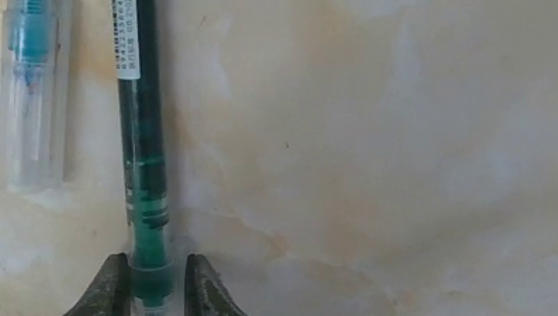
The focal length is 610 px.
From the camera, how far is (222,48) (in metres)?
0.137

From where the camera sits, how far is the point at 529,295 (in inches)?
6.41

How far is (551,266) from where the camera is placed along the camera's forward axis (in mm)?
161

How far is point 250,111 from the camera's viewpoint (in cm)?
14.1

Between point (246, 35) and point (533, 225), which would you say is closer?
point (246, 35)

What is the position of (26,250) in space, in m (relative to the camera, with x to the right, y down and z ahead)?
(-0.063, 0.023, 0.142)

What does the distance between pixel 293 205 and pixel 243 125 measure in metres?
0.023

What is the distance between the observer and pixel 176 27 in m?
0.134

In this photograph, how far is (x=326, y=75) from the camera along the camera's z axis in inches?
5.57

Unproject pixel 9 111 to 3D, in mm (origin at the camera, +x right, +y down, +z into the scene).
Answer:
(-62, -11, 133)

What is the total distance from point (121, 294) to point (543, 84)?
0.344 feet

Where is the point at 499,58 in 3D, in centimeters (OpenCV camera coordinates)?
(4.8, -2.2, 14.6)

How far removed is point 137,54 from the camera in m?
0.127

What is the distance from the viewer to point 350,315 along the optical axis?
0.158 metres

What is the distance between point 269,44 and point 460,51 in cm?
4.3

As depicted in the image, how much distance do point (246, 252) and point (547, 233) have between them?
0.073 m

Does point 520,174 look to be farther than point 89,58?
Yes

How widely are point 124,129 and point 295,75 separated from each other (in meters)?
0.041

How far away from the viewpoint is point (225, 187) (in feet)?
0.475

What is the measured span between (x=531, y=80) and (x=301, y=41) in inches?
2.09

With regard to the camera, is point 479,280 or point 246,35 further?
point 479,280
